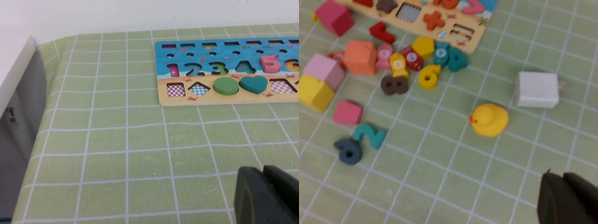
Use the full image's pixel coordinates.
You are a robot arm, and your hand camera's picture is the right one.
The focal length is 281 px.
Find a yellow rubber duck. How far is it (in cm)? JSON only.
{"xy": [489, 119], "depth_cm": 38.4}
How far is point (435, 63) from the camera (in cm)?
44.4
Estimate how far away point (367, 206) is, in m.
0.375
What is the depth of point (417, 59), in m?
0.436
